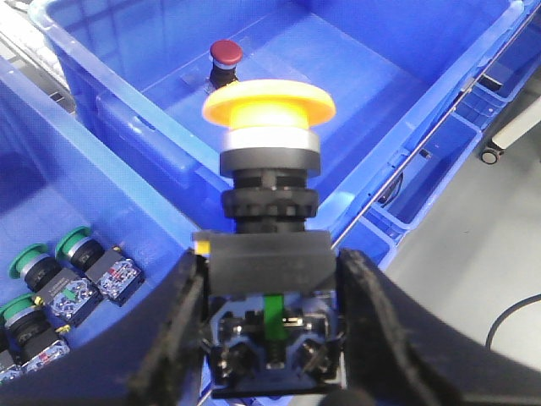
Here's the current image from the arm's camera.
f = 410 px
- the red button grip opening: 3.7 cm
